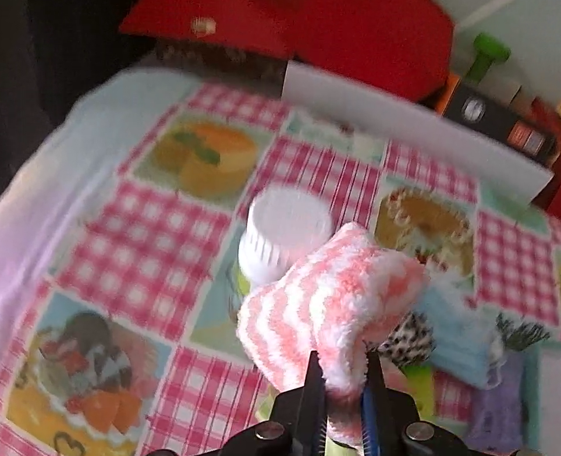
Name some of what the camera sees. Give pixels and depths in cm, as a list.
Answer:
- fluffy pink-and-white zigzag sock [333,300]: 11.3 cm
- checked tablecloth [147,265]: 28.5 cm
- white-capped bottle [287,230]: 20.4 cm

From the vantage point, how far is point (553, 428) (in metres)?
0.225

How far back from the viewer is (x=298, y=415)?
0.268 feet

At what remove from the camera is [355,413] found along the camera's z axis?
0.101 meters

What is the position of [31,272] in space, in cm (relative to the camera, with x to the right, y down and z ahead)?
(-22.4, 3.1, 26.0)

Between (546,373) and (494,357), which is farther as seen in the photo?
(546,373)

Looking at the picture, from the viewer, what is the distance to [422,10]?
0.467 meters

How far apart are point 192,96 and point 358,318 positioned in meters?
0.386

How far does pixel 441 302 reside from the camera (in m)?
0.278

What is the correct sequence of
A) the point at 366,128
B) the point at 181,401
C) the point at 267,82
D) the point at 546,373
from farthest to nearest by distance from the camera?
1. the point at 267,82
2. the point at 366,128
3. the point at 546,373
4. the point at 181,401

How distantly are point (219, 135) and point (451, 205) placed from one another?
0.885ft

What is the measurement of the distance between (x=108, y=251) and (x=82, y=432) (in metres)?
0.149

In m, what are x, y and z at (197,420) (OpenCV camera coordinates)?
(-0.064, 0.133, 0.224)

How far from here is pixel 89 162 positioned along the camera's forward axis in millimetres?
337

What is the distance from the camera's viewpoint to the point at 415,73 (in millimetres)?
398

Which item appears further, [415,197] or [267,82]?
[267,82]

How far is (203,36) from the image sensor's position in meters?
0.464

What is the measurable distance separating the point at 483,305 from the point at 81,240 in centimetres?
38.2
